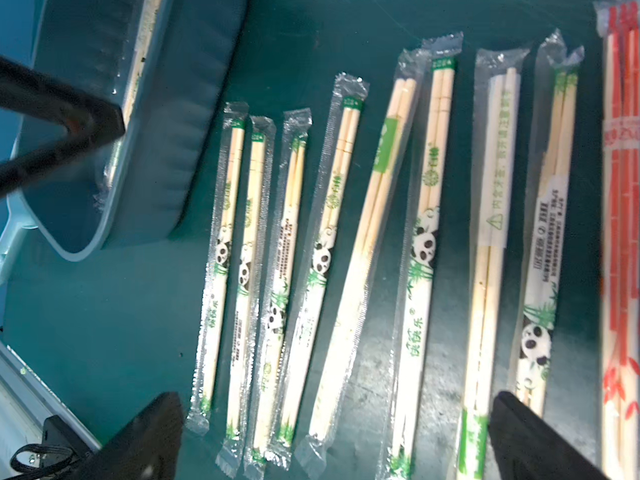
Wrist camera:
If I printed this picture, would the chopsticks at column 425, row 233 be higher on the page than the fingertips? Yes.
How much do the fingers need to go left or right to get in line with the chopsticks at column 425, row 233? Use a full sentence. The left/right displacement of the chopsticks at column 425, row 233 relative to the tool tip is 49 mm right.
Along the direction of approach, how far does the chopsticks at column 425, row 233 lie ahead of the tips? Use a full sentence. In the pointing direction, the distance still to close between the jaws and the chopsticks at column 425, row 233 is 94 mm.
